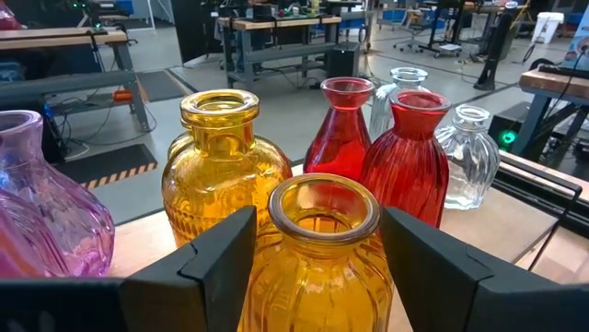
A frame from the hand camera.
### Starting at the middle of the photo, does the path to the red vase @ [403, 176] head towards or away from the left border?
away from

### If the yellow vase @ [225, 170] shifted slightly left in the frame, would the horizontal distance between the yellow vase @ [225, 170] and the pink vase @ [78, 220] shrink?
yes

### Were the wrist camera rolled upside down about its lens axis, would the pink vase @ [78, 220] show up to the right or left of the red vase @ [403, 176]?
right

